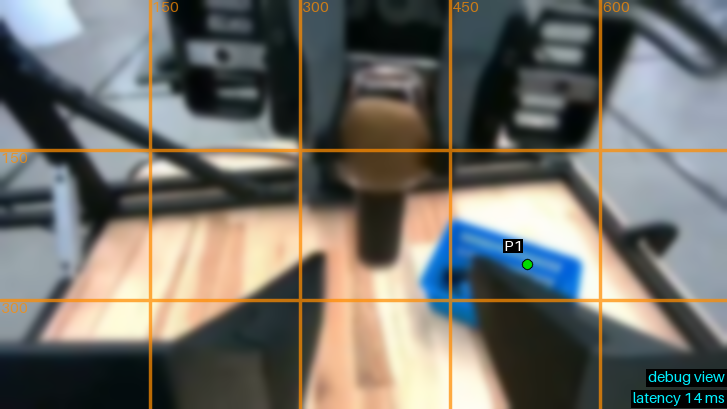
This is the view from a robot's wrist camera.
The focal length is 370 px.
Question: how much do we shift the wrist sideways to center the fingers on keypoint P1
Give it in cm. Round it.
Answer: right: 18 centimetres

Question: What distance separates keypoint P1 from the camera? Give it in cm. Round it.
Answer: 44 centimetres

